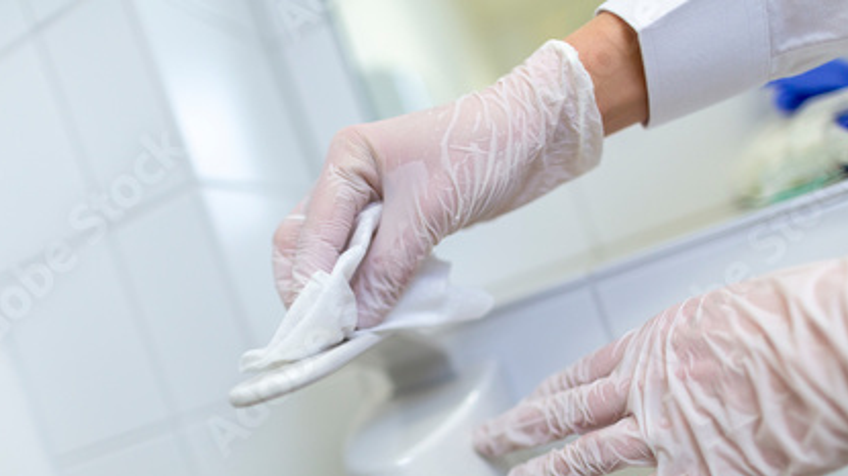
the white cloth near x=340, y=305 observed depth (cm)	47
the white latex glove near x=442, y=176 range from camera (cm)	49
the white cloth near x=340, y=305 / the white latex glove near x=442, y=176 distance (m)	0.08
